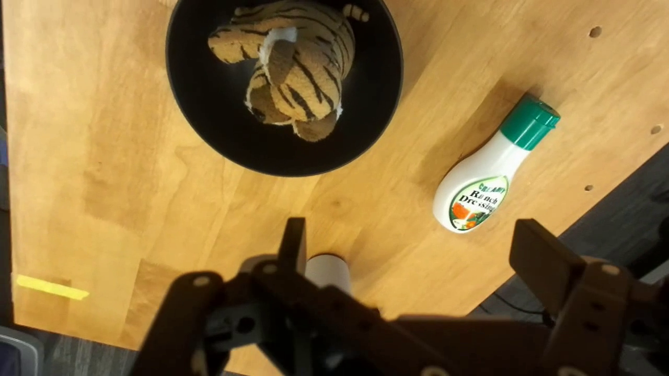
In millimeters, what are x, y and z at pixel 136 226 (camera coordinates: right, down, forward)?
(-238, 43, 457)

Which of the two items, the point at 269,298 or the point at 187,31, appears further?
the point at 187,31

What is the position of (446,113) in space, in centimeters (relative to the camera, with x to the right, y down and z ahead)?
(10.5, -7.4, 36.8)

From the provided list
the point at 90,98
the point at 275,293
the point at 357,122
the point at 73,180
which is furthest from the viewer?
the point at 73,180

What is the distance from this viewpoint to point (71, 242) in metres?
0.47

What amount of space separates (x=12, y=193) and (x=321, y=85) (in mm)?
409

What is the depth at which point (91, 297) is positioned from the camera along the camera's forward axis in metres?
0.54

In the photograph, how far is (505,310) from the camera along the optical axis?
1767mm

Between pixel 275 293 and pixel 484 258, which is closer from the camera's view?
pixel 275 293

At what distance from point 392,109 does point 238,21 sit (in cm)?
13.0

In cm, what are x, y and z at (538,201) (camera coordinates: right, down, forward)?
(22.8, 1.3, 43.4)

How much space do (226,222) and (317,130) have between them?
0.24 m

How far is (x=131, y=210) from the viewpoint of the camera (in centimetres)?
44.2

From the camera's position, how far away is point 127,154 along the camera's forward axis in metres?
0.40

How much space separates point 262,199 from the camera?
43.2 centimetres

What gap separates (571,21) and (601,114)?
10.3 cm

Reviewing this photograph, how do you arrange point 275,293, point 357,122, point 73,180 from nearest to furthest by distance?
point 275,293 < point 357,122 < point 73,180

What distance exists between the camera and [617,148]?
39.2 centimetres

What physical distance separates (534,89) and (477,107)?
0.169ft

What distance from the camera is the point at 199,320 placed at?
92 mm

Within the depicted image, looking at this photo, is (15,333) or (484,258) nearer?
(484,258)

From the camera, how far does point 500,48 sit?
33.1 centimetres

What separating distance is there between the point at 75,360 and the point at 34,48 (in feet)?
7.51
